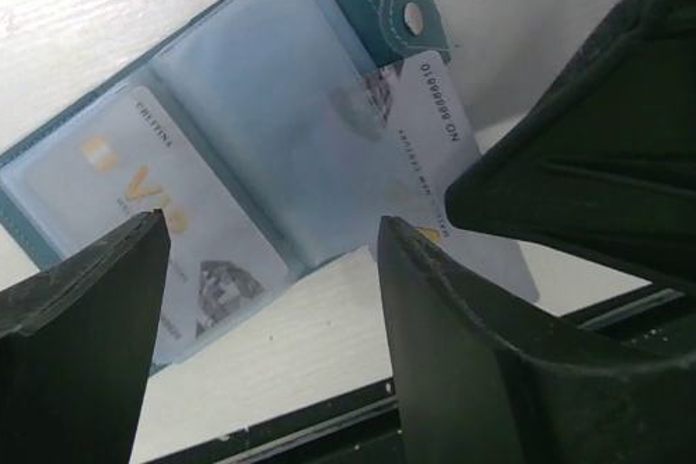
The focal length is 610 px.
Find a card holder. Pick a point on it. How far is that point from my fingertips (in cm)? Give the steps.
Where the fingertips would meet: pixel (273, 224), depth ≈ 14.9 cm
Card holder: pixel (245, 90), depth ≈ 20.4 cm
Forward = object depth − fingertip depth = 20.4 − 14.9 = 5.5 cm
Right of the fingertips ≈ -1.1 cm
Down from the fingertips ≈ -3.9 cm
Straight-line distance = √(forward² + right² + down²) = √(5.5² + (-1.1)² + (-3.9)²) = 6.8 cm
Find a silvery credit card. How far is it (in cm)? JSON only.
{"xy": [116, 167], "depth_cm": 22.3}
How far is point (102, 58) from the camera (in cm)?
21.4
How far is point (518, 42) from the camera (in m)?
0.219
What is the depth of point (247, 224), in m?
0.223
